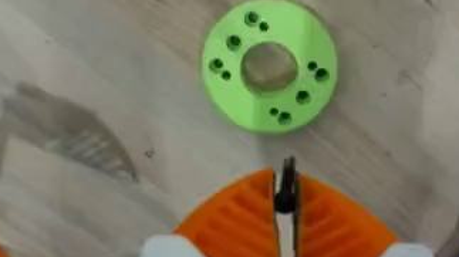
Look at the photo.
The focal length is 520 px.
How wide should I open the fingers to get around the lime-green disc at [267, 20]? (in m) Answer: 0.087 m
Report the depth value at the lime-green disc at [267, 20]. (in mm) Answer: 324 mm
